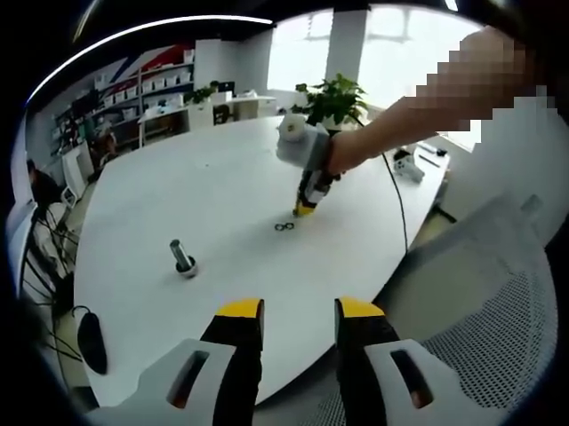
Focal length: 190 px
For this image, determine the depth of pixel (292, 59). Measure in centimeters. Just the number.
269.0
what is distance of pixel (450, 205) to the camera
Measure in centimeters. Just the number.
184.2
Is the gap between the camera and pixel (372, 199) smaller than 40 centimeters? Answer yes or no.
No
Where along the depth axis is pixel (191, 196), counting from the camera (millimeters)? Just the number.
422
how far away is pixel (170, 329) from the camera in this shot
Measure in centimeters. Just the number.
18.6
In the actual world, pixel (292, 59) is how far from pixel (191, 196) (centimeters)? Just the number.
377.6
